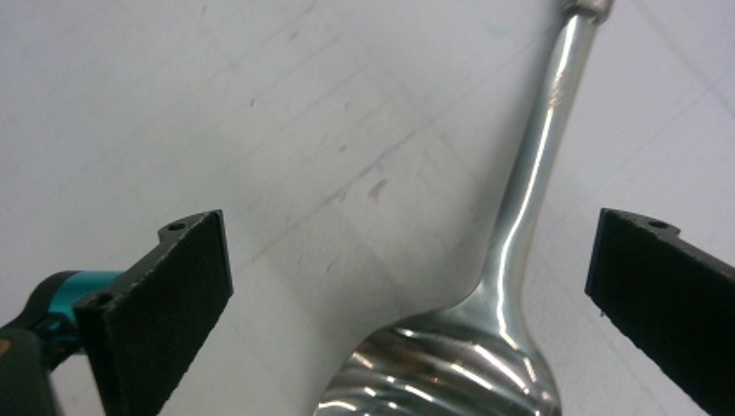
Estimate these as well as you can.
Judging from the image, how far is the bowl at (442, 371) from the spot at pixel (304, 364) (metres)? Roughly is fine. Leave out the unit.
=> 0.06
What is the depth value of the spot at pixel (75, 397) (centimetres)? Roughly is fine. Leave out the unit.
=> 16
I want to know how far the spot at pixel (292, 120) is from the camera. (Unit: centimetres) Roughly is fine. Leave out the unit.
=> 18
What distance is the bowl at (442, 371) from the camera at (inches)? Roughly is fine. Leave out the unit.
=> 6
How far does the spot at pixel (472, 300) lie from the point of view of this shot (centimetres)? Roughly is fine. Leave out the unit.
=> 17
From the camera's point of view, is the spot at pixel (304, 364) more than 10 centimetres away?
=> Yes
